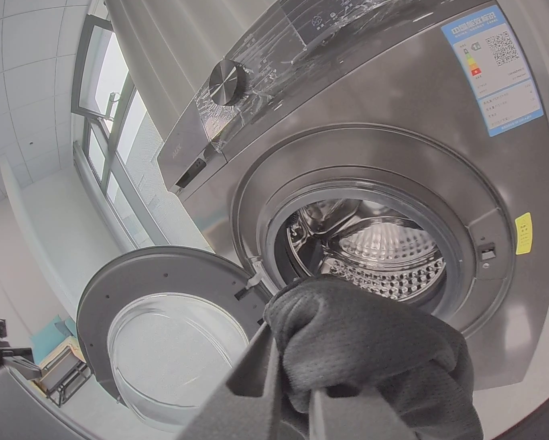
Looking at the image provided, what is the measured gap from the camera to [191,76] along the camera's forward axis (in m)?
0.82

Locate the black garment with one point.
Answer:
(361,341)

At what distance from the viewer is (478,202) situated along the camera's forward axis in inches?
6.23

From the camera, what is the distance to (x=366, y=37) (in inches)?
5.33

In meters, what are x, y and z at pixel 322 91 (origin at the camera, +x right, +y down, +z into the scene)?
(0.047, -0.129, 0.185)

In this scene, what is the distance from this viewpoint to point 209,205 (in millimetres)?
390

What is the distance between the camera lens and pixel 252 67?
20.5cm

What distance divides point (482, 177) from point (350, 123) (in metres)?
0.14

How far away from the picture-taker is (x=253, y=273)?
441 millimetres

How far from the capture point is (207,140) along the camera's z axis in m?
0.29

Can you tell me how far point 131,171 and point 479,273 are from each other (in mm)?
2881

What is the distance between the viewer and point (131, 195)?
2.32m

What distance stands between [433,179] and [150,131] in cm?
208.3

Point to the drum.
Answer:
(369, 252)

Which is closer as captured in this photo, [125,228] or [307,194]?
[307,194]

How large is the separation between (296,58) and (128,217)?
3369mm

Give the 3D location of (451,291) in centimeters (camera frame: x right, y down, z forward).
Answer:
(23.8, 10.2, 22.0)

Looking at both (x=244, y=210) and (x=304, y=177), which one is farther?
(x=244, y=210)

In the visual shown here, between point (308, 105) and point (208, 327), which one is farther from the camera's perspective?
point (208, 327)
